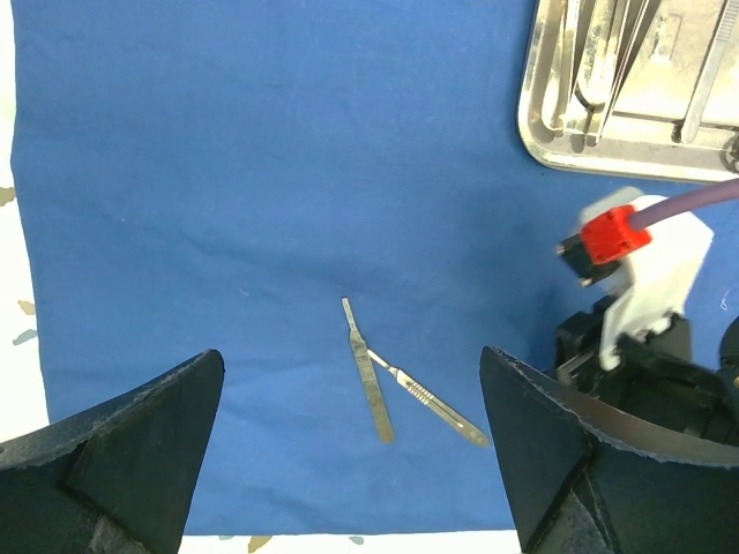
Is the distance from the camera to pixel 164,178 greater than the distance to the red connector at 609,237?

Yep.

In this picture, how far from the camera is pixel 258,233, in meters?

0.266 m.

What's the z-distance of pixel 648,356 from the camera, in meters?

0.215 m.

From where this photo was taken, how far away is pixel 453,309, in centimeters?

30.7 cm.

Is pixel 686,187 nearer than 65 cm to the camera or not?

Yep.

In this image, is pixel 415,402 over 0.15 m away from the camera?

Yep.

